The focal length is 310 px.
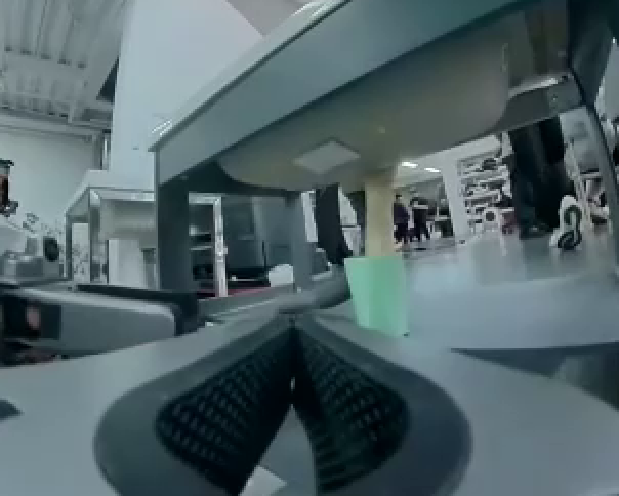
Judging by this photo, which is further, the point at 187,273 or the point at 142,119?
the point at 142,119

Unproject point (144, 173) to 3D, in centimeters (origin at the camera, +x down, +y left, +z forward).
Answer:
(-37.3, 89.9, 152.0)

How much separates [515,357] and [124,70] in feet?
6.690

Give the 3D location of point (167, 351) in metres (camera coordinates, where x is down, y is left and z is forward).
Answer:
(0.031, 0.040, 0.086)

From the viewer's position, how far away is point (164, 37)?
157.0 centimetres

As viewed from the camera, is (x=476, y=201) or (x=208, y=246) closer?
(x=208, y=246)

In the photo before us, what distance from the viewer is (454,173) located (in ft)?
17.033

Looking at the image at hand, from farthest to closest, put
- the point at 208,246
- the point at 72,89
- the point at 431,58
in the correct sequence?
the point at 72,89 → the point at 208,246 → the point at 431,58

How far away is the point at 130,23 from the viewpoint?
142.3 centimetres

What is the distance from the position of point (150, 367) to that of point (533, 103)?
0.586m

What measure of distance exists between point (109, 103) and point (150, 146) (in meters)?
3.994

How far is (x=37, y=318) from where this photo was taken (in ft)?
0.454

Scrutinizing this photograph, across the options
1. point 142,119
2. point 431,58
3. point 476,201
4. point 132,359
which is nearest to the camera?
point 132,359

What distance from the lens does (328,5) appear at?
22.2 cm

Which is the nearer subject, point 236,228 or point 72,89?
point 236,228

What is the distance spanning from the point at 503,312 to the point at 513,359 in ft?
0.443

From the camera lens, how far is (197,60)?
106.15 inches

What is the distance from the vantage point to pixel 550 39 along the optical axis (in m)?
0.276

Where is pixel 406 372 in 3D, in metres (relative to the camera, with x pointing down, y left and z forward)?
(0.033, -0.025, 0.080)

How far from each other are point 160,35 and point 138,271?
1.470 m

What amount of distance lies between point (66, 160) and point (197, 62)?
2676 mm

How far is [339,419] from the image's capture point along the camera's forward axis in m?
0.092

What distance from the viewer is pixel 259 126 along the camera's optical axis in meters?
0.310
